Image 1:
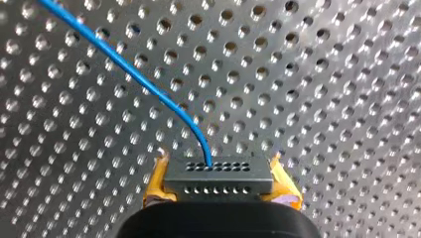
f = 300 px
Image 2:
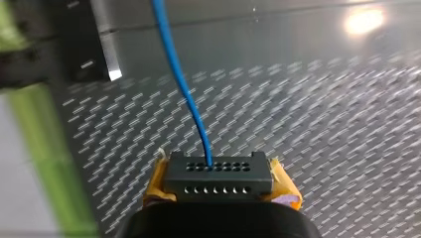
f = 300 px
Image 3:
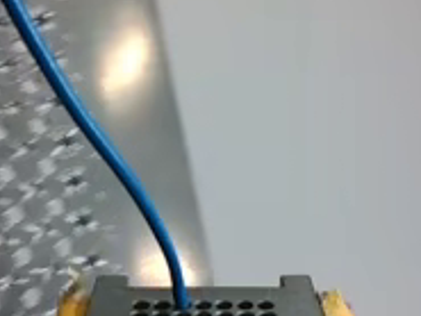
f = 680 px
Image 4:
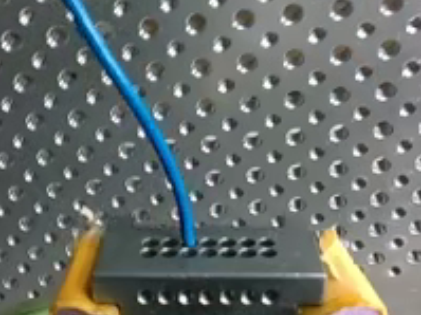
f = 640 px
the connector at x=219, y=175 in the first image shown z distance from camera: 4.6 inches.
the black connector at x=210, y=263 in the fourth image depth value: 4.6 inches.
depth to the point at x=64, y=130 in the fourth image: 11.8 inches.
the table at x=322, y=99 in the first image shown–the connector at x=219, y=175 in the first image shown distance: 5.2 inches.
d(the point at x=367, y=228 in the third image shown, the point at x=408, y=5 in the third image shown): 5.7 inches.
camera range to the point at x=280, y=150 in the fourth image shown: 12.0 inches.
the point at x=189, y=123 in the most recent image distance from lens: 11.7 inches.
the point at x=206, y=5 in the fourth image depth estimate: 10.4 inches.
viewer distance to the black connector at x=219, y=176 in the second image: 4.5 inches.
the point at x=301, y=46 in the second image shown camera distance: 11.8 inches.
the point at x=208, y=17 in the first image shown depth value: 7.4 inches.
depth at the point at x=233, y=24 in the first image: 7.5 inches.
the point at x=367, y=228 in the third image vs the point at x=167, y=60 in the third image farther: The point at x=367, y=228 in the third image.
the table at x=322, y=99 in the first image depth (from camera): 8.6 inches.
